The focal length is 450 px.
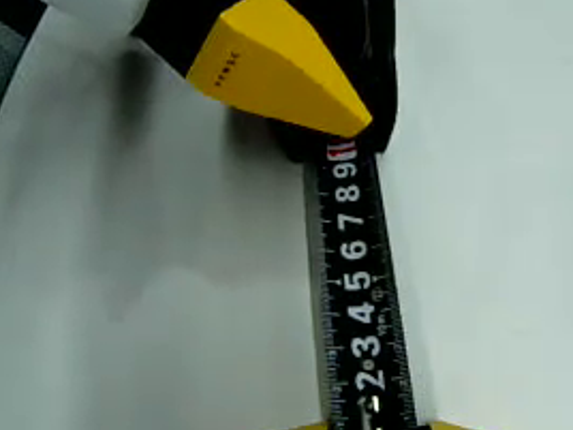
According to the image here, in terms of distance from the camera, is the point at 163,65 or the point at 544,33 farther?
the point at 163,65

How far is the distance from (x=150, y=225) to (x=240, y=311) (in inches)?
2.00

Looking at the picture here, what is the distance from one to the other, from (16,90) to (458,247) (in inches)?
10.06

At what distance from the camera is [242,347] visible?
0.144m

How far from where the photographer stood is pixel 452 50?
6.81 inches

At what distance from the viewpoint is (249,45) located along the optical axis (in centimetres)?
10.9

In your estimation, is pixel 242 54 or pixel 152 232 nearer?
pixel 242 54

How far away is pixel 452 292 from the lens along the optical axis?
13.5 centimetres

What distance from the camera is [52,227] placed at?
0.182 meters

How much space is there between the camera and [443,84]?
6.57 inches

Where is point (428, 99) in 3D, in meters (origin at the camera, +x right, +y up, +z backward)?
(0.054, 0.045, -0.166)

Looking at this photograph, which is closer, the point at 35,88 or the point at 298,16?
the point at 298,16

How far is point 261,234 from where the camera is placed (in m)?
0.158

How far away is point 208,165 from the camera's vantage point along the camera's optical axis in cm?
17.5

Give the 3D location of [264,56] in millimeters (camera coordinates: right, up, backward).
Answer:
(-7, 40, -111)

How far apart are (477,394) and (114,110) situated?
192 millimetres

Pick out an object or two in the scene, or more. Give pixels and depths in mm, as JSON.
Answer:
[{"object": "blade", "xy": [358, 321], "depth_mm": 117}]

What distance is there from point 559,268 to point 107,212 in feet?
0.562
